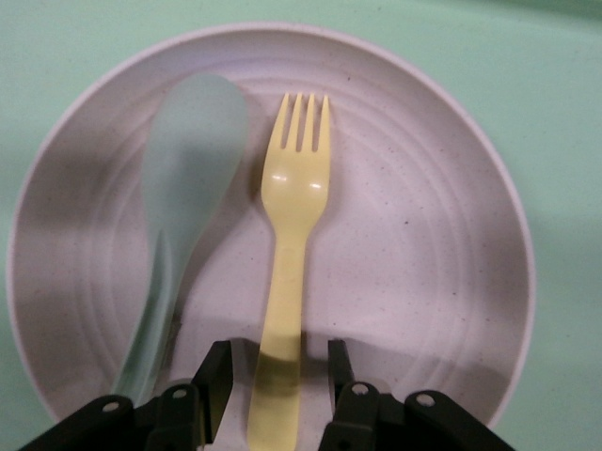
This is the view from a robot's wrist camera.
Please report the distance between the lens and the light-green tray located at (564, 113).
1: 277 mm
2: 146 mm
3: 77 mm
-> 2
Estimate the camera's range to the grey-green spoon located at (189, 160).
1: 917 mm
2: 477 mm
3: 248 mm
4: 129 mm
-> 4
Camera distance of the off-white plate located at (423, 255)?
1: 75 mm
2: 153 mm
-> 2
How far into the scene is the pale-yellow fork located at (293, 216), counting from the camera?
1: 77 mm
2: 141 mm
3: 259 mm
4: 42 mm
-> 2
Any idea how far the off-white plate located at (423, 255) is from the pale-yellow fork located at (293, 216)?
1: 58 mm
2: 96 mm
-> 1
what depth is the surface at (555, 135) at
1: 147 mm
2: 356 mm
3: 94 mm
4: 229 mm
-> 1
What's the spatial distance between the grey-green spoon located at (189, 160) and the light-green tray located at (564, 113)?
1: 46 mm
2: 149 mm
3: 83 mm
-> 2
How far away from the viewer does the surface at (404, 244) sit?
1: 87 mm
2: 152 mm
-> 2
